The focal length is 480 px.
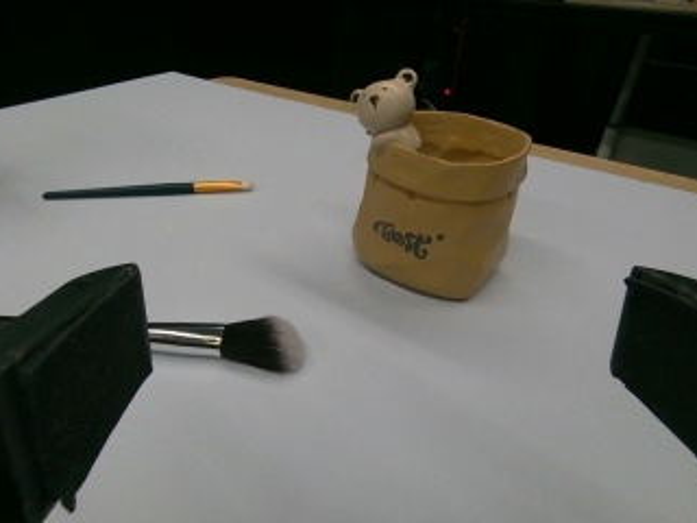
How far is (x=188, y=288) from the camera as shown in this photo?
25.4cm

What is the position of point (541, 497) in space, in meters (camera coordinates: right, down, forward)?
(0.065, 0.080, 0.161)

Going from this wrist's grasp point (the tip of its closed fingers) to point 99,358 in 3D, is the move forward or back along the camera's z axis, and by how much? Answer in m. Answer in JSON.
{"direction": "back", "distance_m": 0.041}

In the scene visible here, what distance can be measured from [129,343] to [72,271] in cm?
22.0

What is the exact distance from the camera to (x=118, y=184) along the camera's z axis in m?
0.361

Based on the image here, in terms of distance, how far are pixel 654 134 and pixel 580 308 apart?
1535mm

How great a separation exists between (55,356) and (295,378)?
0.148 m

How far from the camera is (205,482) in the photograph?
16.3cm

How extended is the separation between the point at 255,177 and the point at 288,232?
93 millimetres

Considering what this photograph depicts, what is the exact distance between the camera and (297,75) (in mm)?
1518

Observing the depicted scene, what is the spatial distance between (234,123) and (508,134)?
32.5 centimetres

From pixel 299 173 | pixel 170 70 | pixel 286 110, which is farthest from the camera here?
pixel 170 70

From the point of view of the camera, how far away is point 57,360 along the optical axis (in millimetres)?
62

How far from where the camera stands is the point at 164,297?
24.7 cm

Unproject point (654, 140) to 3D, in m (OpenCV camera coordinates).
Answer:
(0.946, -0.374, 1.478)

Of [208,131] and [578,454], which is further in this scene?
[208,131]

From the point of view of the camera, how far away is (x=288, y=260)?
0.917 feet

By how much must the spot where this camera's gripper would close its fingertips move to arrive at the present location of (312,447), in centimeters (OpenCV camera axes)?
(-1.9, 6.3, 6.3)

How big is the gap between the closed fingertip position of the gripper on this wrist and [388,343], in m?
0.116

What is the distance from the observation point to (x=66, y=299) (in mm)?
72

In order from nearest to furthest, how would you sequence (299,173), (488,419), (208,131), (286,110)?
(488,419), (299,173), (208,131), (286,110)

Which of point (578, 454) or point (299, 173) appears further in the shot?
point (299, 173)

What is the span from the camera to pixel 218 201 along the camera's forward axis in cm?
34.0

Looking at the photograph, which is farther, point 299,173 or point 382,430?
point 299,173

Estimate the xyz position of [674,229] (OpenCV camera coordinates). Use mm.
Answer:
(218, -21, 321)

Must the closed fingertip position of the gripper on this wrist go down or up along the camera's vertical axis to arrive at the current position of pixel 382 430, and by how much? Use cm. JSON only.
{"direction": "down", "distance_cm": 5.9}

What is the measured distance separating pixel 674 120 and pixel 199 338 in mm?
1685
